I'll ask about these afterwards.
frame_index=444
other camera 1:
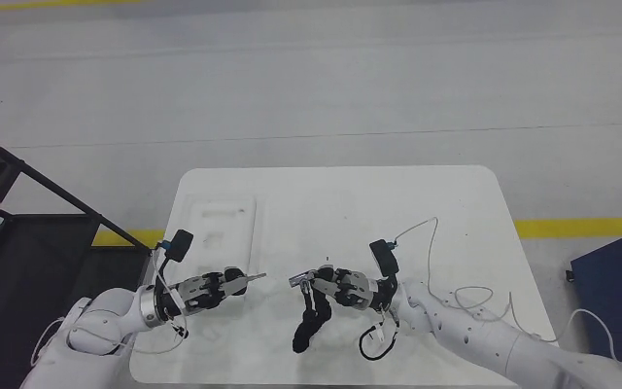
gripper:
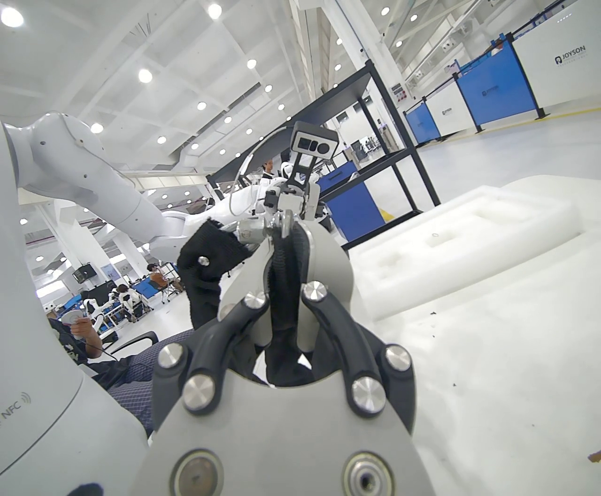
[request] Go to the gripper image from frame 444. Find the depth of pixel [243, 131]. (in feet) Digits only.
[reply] 20.3
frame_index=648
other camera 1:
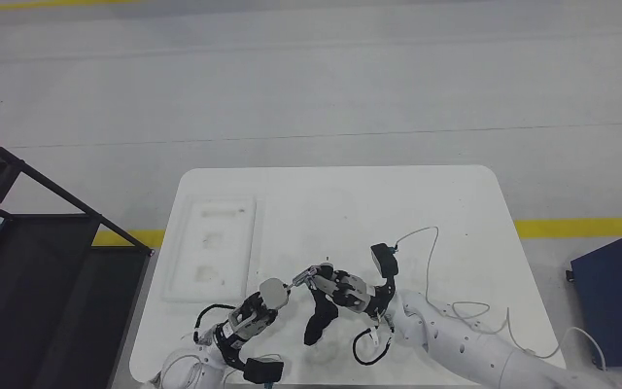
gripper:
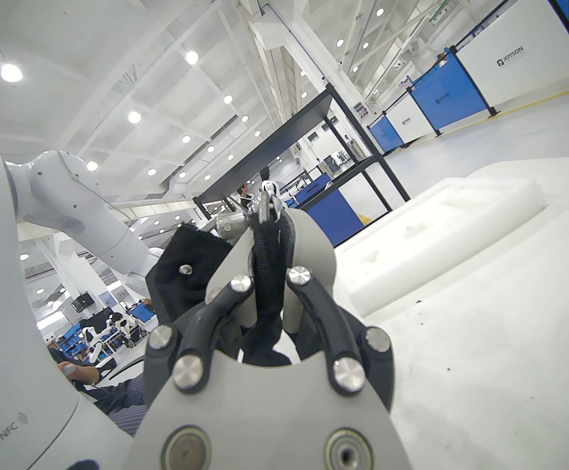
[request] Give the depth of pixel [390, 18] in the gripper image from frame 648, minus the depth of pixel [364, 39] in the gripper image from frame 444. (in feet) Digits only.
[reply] 6.1
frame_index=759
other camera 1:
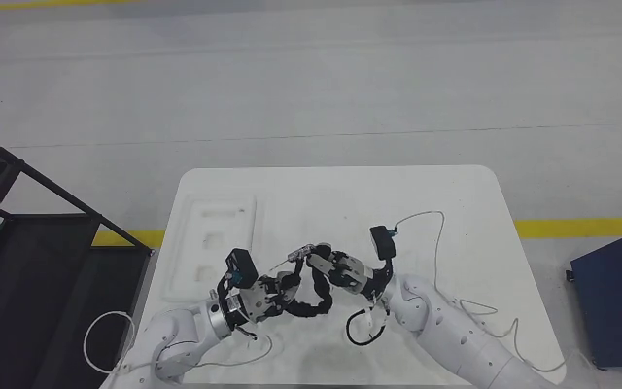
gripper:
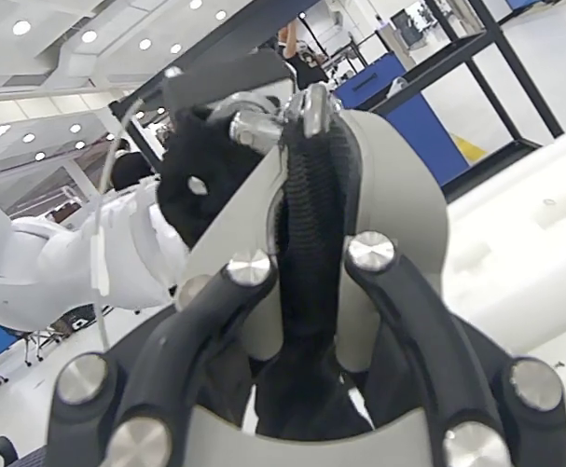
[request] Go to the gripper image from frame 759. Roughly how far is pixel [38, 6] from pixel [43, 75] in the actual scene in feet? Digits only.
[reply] 3.3
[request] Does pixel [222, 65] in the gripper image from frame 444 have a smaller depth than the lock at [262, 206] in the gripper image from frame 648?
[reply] No
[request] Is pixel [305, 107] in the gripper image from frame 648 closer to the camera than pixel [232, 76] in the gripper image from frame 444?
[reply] Yes
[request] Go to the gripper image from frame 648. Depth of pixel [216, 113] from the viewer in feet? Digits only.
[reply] 18.4
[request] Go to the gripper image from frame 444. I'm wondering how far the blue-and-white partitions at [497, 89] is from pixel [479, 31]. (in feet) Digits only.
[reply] 8.3
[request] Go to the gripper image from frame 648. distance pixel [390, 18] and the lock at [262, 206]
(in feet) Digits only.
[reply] 26.0
